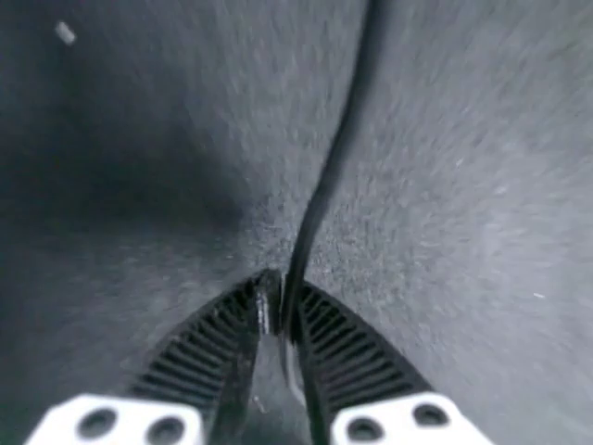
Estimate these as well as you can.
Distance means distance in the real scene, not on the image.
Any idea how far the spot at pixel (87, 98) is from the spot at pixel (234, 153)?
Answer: They're about 5.6 centimetres apart.
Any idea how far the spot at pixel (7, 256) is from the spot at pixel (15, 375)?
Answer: They're about 5.4 centimetres apart.
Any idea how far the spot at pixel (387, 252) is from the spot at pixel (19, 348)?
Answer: They're about 15.7 centimetres apart.
